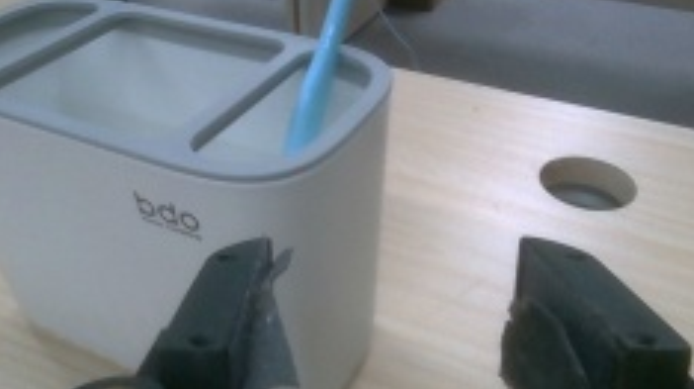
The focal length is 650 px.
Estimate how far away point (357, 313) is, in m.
0.217
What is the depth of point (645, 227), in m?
0.310
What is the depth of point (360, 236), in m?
0.193
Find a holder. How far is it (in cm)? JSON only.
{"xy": [78, 209], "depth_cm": 18.6}
